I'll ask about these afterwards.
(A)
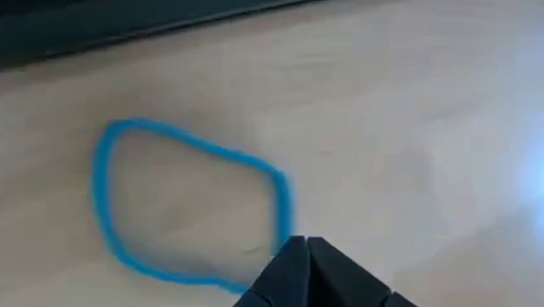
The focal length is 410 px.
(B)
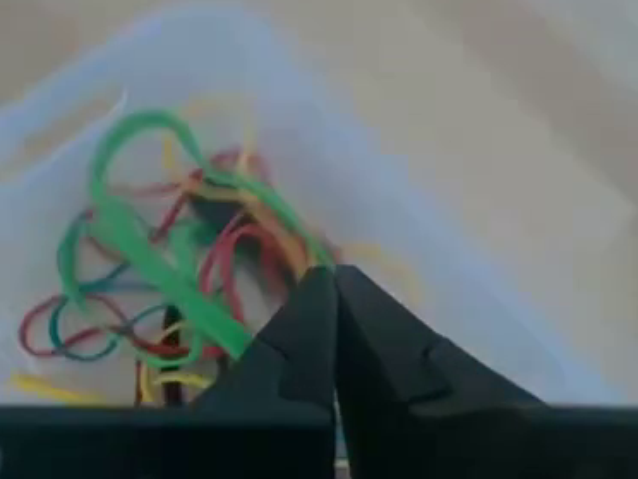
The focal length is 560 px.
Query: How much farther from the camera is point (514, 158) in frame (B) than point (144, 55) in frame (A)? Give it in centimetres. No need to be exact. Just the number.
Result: 15
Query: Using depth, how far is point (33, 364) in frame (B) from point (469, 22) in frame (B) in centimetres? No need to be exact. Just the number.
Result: 25
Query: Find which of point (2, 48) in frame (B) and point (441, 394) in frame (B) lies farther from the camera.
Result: point (2, 48) in frame (B)
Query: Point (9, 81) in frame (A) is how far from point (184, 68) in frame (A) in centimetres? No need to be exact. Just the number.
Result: 4
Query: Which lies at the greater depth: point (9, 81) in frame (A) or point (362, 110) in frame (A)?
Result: point (362, 110) in frame (A)
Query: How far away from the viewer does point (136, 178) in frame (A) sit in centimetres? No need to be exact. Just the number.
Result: 11
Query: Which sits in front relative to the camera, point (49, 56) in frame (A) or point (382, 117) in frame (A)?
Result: point (49, 56) in frame (A)
